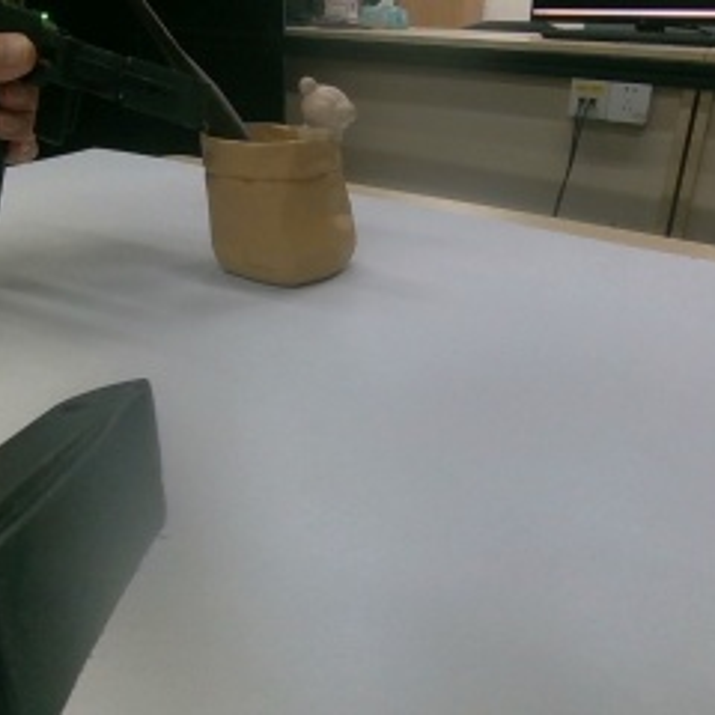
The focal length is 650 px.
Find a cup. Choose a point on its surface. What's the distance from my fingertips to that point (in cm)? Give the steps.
Where the fingertips would meet: pixel (466, 406), depth ≈ 11.2 cm
Cup: pixel (284, 224), depth ≈ 34.5 cm
Forward = object depth - fingertip depth = 34.5 - 11.2 = 23.3 cm
Right of the fingertips ≈ -7.8 cm
Down from the fingertips ≈ -8.0 cm
Straight-line distance = √(forward² + right² + down²) = √(23.3² + (-7.8)² + (-8.0)²) = 25.8 cm
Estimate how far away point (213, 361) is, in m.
0.286
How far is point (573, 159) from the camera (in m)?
1.500
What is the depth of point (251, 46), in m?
1.359
